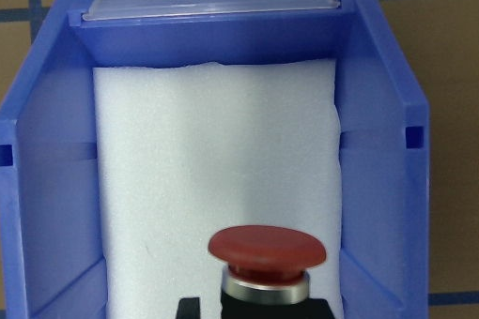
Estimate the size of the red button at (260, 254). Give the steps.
Actual size ≈ 3.4 cm
Edges: (213, 254), (325, 254)
Size in the image = 325 - 213 = 112 px
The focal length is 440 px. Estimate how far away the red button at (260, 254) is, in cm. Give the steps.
Distance from the camera = focal length × actual size / size in the image = 440 × 3.4 / 112 = 13.4 cm
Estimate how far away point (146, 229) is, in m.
0.31
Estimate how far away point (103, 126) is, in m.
0.31
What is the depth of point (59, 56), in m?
0.26
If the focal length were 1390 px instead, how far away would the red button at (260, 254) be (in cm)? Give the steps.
Distance from the camera = focal length × actual size / size in the image = 1390 × 3.4 / 112 = 42.2 cm
